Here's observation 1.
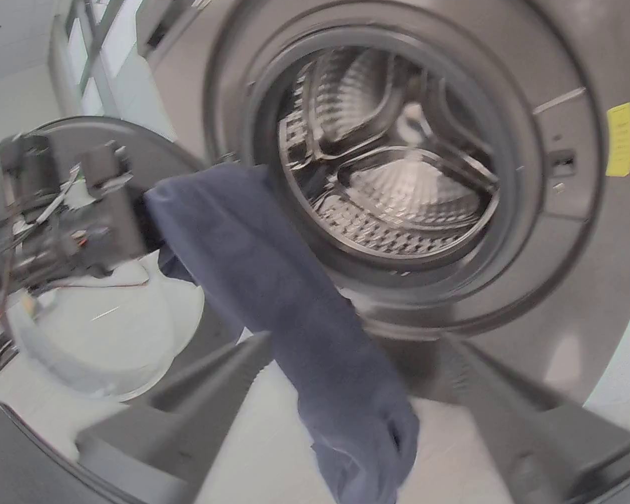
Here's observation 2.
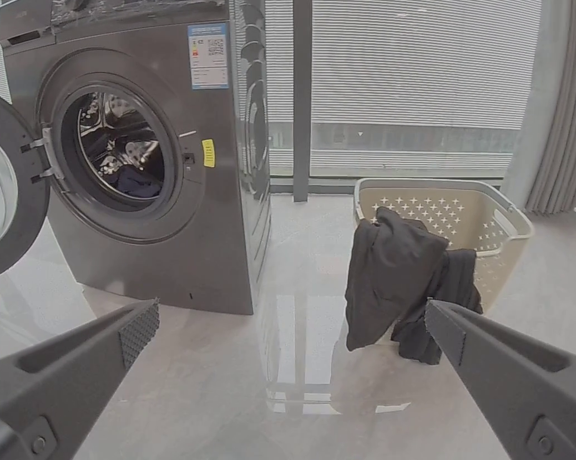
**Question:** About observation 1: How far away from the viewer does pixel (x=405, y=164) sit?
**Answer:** About 50.2 centimetres

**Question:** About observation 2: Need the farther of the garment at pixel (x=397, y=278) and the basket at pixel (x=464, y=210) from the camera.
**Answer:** The basket

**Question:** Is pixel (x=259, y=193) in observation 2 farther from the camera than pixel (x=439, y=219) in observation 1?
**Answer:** Yes

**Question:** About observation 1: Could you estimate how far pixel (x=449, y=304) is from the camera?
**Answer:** About 29.0 centimetres

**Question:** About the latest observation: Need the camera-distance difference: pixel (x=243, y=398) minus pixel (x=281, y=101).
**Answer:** About -49.0 centimetres

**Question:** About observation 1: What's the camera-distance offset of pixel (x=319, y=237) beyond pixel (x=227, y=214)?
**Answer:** About 22.8 centimetres

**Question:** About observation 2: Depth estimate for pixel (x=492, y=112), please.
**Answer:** About 109.5 centimetres

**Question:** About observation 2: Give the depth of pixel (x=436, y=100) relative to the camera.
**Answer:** About 109.3 centimetres

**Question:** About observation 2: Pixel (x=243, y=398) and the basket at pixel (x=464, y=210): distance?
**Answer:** About 71.7 centimetres

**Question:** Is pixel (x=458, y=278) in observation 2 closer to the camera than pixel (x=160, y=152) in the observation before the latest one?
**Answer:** No

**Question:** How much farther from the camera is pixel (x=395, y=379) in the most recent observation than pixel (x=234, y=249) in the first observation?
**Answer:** 46.0 centimetres

